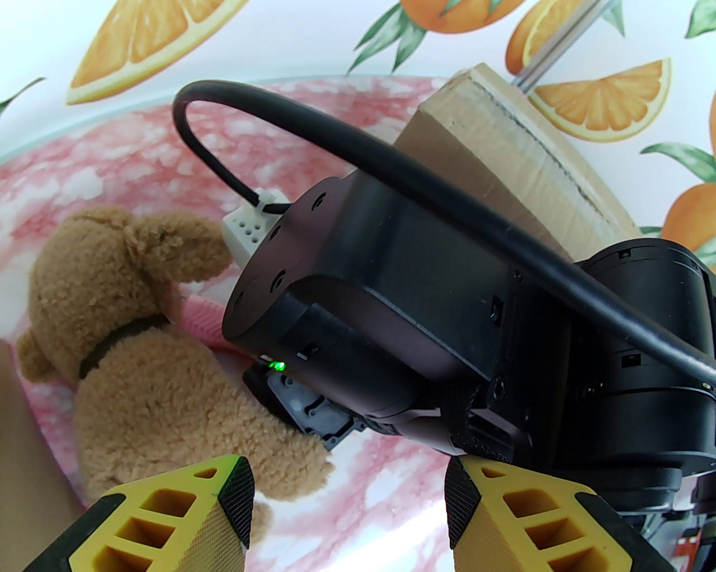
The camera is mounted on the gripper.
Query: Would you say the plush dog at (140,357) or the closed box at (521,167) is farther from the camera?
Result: the closed box
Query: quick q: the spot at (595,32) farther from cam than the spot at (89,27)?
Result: yes
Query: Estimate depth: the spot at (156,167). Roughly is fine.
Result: around 314 mm
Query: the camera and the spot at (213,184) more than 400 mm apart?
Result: no
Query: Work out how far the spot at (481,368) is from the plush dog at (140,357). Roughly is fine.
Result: around 156 mm
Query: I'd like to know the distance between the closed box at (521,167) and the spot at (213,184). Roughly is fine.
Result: around 264 mm
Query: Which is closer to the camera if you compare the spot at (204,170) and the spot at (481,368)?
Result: the spot at (481,368)
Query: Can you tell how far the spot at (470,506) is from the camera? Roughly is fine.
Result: around 72 mm
